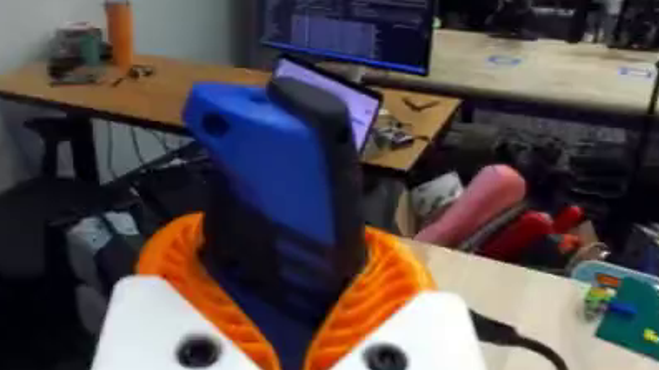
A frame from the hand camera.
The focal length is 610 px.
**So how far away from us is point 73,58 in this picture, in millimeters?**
about 2047 millimeters

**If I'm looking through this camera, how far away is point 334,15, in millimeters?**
about 1608 millimeters

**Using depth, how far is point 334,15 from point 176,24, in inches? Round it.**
about 58 inches

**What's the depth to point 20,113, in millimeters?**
about 1971 millimeters

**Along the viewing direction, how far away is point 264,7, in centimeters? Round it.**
about 174 centimeters

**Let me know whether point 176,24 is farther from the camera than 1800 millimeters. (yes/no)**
yes

